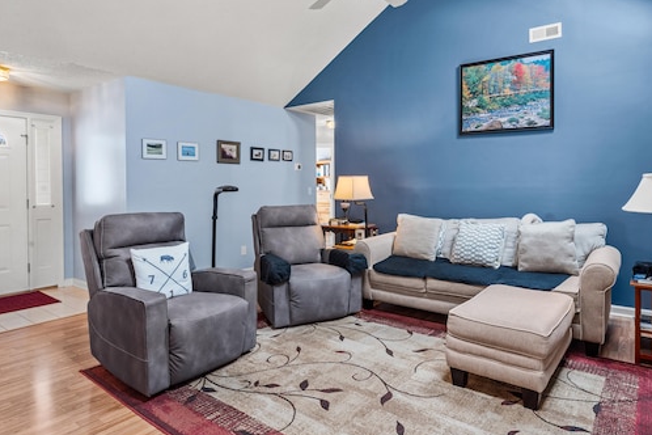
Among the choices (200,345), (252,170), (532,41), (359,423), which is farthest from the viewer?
(252,170)

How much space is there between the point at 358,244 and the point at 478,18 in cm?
269

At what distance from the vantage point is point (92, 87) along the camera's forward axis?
4868 millimetres

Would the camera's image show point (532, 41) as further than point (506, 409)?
Yes

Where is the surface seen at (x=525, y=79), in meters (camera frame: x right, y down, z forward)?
(1.98, -1.36, 4.04)

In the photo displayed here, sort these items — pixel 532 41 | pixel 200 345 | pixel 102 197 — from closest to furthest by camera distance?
pixel 200 345 < pixel 532 41 < pixel 102 197

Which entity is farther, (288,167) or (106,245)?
(288,167)

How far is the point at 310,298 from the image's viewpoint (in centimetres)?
357

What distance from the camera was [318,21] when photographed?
4.83m

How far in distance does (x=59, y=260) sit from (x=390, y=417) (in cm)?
470

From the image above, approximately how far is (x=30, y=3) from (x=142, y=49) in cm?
96

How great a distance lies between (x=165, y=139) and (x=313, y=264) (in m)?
2.26

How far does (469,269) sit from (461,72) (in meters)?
2.20

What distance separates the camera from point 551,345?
7.40ft

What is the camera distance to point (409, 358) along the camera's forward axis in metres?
2.93

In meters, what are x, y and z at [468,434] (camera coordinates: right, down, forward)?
(0.69, 1.05, 2.04)

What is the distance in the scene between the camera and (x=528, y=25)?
4.03m

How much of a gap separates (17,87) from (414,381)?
5.18 metres

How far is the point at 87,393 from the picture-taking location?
8.39ft

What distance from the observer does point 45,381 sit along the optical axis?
2724 millimetres

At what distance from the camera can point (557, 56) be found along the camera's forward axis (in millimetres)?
3885

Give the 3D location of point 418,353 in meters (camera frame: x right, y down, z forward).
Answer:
(0.67, 0.97, 3.02)

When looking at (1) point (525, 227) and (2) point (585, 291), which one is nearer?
(2) point (585, 291)
